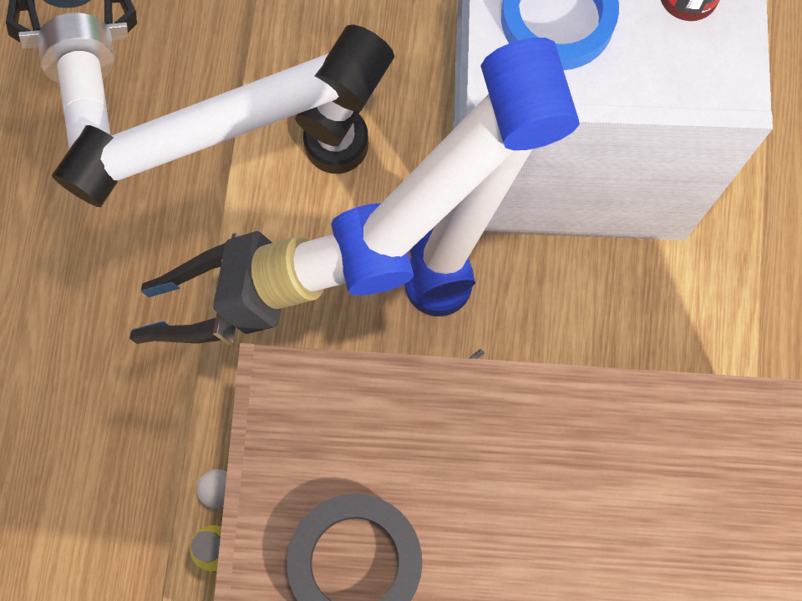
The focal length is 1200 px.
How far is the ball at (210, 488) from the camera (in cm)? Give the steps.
Real span ≈ 3.9 cm
Edges: (209, 507), (213, 470)
Span in pixels = √((213 − 209)² + (507 − 470)²) = 37 px
Depth = focal length × real span ÷ span in pixels = 1200 × 3.9 ÷ 37 = 126.5 cm
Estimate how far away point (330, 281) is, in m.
1.08
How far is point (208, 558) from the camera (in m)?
1.18
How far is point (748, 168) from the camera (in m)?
1.43
